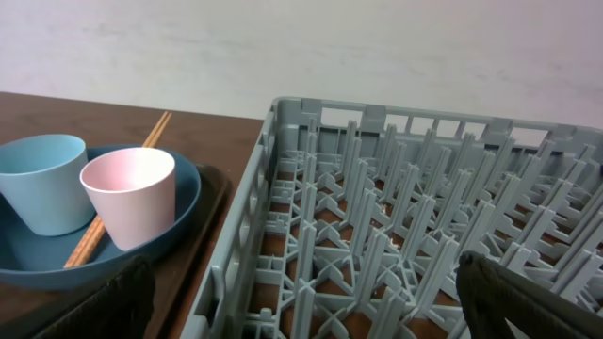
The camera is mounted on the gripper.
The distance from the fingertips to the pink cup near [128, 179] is 27.1 cm.
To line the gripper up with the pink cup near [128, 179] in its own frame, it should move 17.2 cm left and 6.5 cm down.
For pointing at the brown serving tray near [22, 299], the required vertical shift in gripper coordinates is down.
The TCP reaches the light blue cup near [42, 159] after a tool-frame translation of 25.8 cm left, 4.7 cm down and 20.6 cm forward.
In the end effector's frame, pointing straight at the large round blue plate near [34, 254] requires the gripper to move down.
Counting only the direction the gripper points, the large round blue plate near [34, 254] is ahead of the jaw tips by 15.3 cm.
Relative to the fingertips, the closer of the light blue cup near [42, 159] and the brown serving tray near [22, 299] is the brown serving tray.
